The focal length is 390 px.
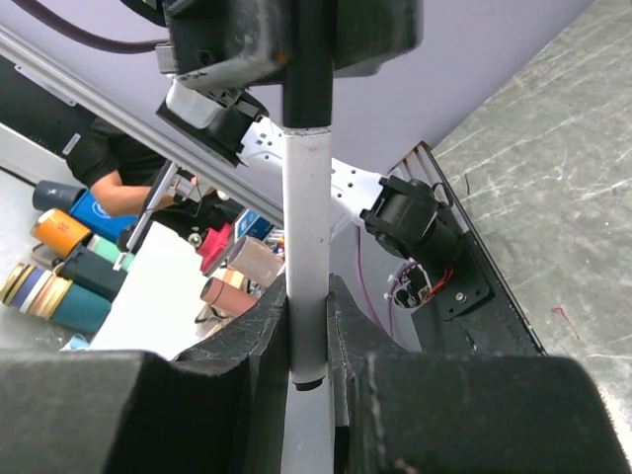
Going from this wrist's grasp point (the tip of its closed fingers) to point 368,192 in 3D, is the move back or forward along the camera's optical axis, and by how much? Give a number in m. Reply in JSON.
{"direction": "forward", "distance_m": 0.321}

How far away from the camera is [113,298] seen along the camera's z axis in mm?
2502

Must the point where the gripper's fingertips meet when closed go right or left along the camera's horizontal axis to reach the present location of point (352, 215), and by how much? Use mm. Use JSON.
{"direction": "right", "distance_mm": 40}

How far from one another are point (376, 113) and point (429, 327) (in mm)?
406

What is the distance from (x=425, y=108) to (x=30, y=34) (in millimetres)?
667

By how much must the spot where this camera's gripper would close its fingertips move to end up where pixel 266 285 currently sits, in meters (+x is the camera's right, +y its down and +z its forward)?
(-0.140, 0.110, 0.830)

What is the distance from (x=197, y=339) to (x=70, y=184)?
4.960 feet

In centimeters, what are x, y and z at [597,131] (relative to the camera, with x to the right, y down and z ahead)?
(32.9, -12.4, 45.9)

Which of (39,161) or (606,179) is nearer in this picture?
(606,179)

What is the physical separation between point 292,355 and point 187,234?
1.411 m

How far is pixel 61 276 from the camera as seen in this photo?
7.914 feet

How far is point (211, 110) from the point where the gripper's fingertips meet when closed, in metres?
0.340

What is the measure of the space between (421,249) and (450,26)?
0.392m

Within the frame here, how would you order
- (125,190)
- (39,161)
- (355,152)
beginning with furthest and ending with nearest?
(39,161) → (125,190) → (355,152)

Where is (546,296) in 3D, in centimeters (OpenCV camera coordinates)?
(23.5, 6.5, 40.5)

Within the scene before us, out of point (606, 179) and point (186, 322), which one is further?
point (186, 322)

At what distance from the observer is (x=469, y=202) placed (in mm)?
570

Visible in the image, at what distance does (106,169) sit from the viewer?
1235 mm

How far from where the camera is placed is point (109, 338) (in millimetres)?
2353

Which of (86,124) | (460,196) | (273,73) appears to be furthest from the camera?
(86,124)

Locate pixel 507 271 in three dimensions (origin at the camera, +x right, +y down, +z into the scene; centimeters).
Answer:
(21.9, 4.3, 46.0)

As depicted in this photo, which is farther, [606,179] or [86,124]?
[86,124]

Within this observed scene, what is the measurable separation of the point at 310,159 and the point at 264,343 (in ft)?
0.155

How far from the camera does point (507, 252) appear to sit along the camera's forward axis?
0.475 m

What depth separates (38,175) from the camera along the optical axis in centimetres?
286.4

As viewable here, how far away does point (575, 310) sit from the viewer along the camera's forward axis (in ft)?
1.232

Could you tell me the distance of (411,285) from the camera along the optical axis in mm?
563
